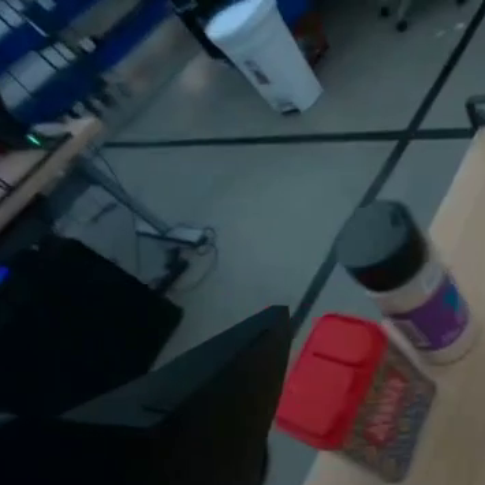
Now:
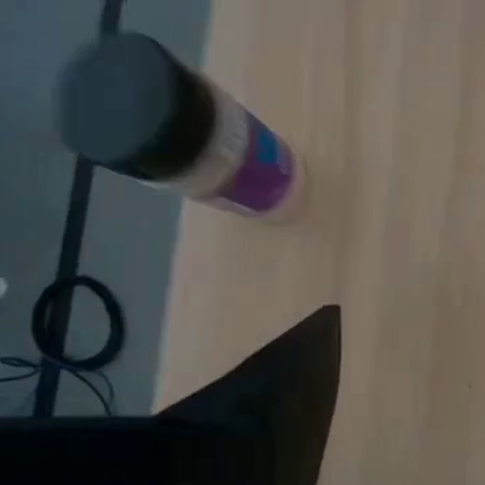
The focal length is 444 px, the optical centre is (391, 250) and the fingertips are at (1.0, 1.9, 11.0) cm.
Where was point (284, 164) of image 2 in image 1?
[461, 318]
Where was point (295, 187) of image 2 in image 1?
[464, 339]
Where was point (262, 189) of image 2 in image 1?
[439, 329]
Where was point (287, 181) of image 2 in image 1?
[460, 330]
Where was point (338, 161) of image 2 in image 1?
out of view
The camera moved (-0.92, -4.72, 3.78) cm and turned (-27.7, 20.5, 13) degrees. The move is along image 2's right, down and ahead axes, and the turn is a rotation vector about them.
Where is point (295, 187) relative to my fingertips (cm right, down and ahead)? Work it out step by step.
Same point in image 1: (464, 339)
Lens distortion: small
With the camera's turn undone = (464, 339) rotated by (27.7, -20.5, -13) degrees = (294, 118)
Shift in y = 118 - 187 = -69 px
Pixels from centre = 118 - 250 = -132 px
Depth = (focal length * move down - pixels from centre * move ahead) / shift = (444 * (-4.72) - (-132) * 3.78) / (-69) = (-2095.68 - (-498.96)) / (-69) = -1596.72 / (-69) = 23.1 cm
Right of the camera = (x - centre x) * depth / focal length = (295 - 391) * 23.1 / 444 = -5.0 cm
Down from the camera = (y - centre y) * depth / focal length = (187 - 250) * 23.1 / 444 = -3.3 cm
From the fingertips = (right, down, depth) - fingertips = (-5.0, -3.3, 23.1) - (1.0, 1.9, 11.0) = (-6.0, -5.2, 12.1) cm
Is that point where the fingertips would close? no
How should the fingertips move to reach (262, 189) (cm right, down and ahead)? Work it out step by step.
Same point in image 1: (439, 329)
Lens distortion: small
With the camera's turn undone = (439, 329) rotated by (27.7, -20.5, -13) degrees = (266, 113)
Shift in y = 113 - 189 = -76 px
Pixels from centre = 113 - 250 = -137 px
Depth = (focal length * move down - pixels from centre * move ahead) / shift = (444 * (-4.72) - (-137) * 3.78) / (-76) = (-2095.68 - (-517.86)) / (-76) = -1577.82 / (-76) = 20.8 cm
Right of the camera = (x - centre x) * depth / focal length = (262 - 391) * 20.8 / 444 = -6.0 cm
Down from the camera = (y - centre y) * depth / focal length = (189 - 250) * 20.8 / 444 = -2.9 cm
From the fingertips = (right, down, depth) - fingertips = (-6.0, -2.9, 20.8) - (1.0, 1.9, 11.0) = (-7.0, -4.8, 9.8) cm
Is that point where the fingertips would close? no
